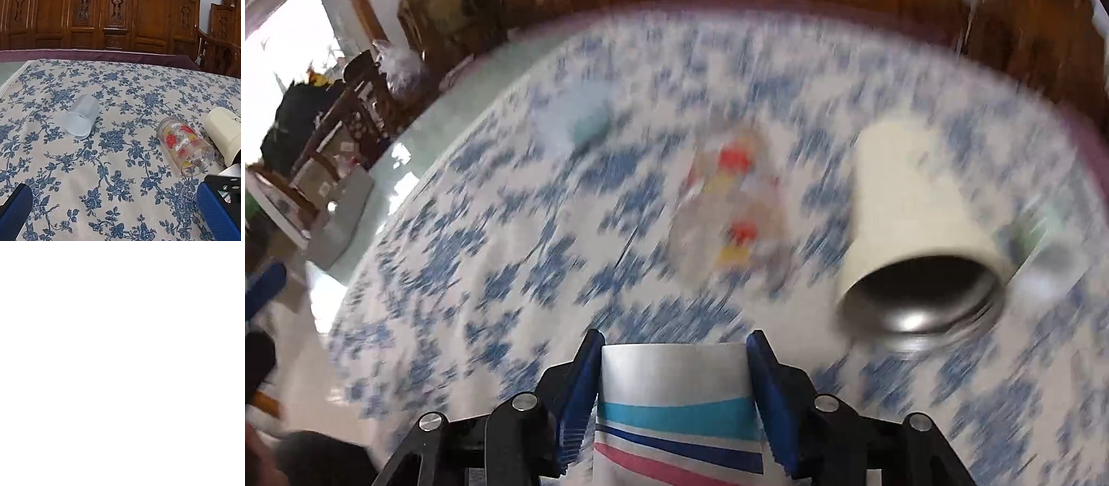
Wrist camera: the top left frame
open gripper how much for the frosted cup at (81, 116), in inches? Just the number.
2
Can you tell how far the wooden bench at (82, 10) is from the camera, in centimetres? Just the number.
122
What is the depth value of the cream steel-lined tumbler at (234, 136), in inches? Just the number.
12
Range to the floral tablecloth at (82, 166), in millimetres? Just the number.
325
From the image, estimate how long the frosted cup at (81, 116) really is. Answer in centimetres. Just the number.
9
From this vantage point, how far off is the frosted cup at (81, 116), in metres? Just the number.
0.36
